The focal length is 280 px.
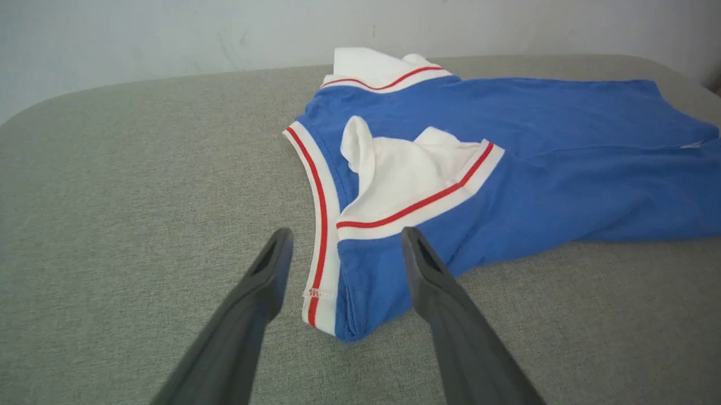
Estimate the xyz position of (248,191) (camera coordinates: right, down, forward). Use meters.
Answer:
(-0.092, -0.020, 0.226)

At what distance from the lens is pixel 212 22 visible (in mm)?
445

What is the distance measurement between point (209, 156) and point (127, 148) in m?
0.09

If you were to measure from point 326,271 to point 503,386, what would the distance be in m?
0.14

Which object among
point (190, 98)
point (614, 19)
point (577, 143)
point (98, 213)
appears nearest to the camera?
point (98, 213)

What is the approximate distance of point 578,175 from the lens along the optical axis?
247 mm

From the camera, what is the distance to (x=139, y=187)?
23.2cm

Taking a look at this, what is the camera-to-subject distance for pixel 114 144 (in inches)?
10.59

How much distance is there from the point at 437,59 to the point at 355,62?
0.455 ft

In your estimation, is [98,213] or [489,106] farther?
[489,106]

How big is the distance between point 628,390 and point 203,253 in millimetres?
305

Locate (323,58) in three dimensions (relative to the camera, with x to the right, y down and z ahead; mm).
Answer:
(-71, -303, 523)

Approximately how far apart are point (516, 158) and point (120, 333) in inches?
12.81

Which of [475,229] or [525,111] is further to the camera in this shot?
[525,111]

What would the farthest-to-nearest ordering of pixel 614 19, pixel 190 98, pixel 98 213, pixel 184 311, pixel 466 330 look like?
pixel 614 19
pixel 190 98
pixel 98 213
pixel 184 311
pixel 466 330

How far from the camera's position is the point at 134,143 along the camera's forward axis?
0.882 feet

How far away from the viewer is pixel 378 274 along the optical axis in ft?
0.58

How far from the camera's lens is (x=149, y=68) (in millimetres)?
482

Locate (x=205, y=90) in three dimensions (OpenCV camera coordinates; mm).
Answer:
(-195, -158, 340)

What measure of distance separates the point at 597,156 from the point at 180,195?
0.39 m

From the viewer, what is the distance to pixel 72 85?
473 mm

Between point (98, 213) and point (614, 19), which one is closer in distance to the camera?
point (98, 213)

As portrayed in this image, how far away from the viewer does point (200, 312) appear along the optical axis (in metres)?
0.17
